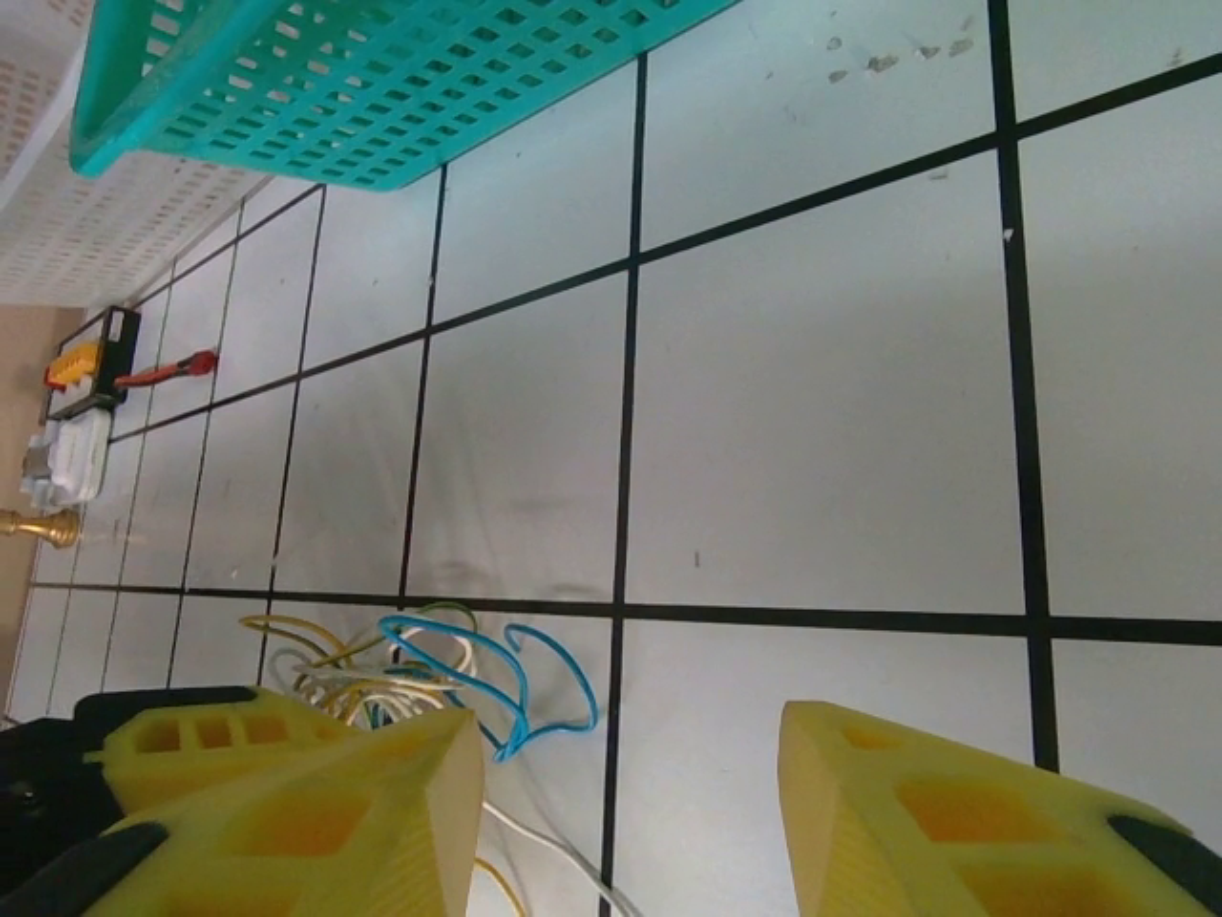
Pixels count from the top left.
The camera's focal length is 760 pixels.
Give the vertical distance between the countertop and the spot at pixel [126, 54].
97 mm
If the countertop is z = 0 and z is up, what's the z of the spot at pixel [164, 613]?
0 mm
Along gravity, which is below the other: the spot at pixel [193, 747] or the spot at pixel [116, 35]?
the spot at pixel [193, 747]
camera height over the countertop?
157 mm
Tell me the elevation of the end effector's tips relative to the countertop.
80 mm
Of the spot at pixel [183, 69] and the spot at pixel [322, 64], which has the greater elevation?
the spot at pixel [183, 69]
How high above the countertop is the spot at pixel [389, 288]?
0 mm
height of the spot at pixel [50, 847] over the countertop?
101 mm
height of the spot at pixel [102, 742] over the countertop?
95 mm
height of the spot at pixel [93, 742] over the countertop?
97 mm
